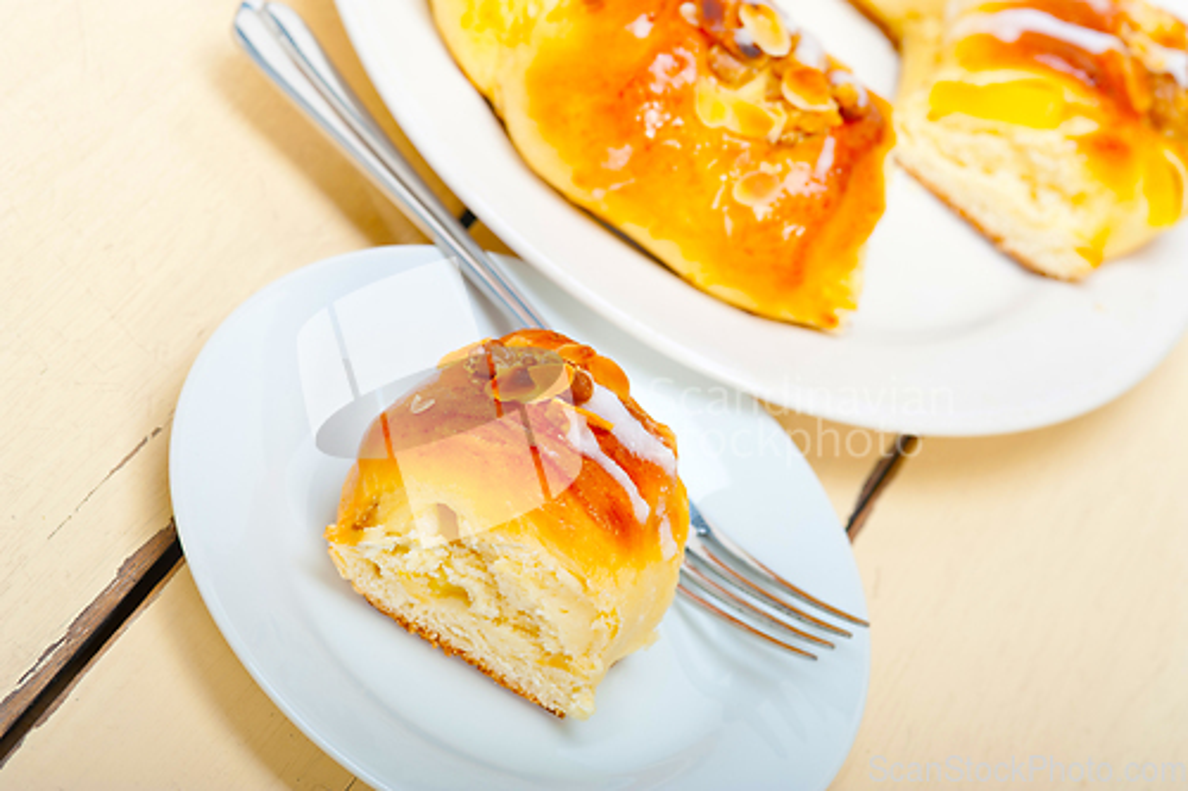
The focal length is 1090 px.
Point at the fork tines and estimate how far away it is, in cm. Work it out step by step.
Pixel: (752, 592)
Edge pixels: (685, 549), (832, 644)
Apparent size = sqrt((832 - 685)**2 + (644 - 549)**2) = 175 px
True size ~ 3.9 cm
Depth = focal length * true size / apparent size = 1090 * 3.9 / 175 = 24.3 cm
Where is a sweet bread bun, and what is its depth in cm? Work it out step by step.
Pixel: (521, 516)
Edge pixels: (445, 364), (592, 711)
Apparent size = sqrt((592 - 445)**2 + (711 - 364)**2) = 377 px
True size ~ 7.3 cm
Depth = focal length * true size / apparent size = 1090 * 7.3 / 377 = 21.1 cm
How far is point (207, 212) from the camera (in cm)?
24.3
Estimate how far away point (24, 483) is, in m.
0.213
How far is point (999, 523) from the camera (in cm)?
29.1
